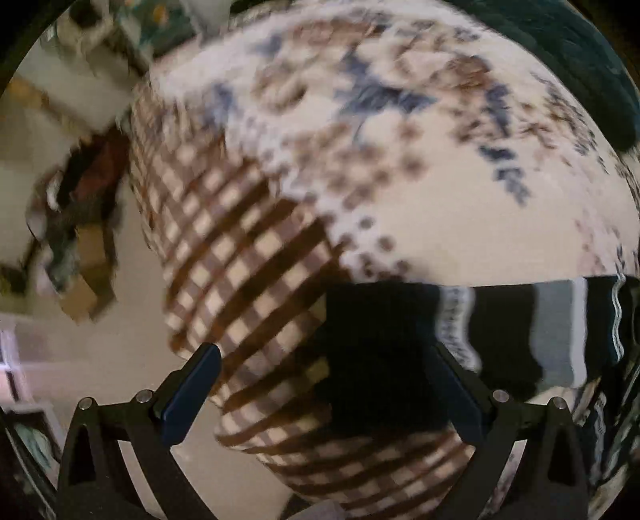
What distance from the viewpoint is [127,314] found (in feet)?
2.051

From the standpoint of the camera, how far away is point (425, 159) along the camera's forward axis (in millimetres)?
164

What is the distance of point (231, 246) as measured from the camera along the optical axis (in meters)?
0.163

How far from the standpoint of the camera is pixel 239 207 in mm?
165

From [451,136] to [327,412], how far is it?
237 millimetres

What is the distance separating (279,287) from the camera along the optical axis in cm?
15.7

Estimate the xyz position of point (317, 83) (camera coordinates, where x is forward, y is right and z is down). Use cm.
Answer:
(18.4, -0.5, -17.8)

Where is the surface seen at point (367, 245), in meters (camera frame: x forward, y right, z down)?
(0.155, 0.029, -0.016)

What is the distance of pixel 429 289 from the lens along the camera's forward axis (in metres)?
0.149

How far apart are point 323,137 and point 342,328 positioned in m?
0.141

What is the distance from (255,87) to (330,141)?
0.372ft

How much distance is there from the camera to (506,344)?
0.139 metres

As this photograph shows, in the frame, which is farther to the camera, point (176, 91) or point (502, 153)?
point (176, 91)

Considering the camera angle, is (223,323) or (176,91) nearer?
(223,323)

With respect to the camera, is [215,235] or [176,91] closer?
[215,235]

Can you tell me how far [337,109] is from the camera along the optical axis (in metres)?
0.176

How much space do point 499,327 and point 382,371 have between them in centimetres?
9.3
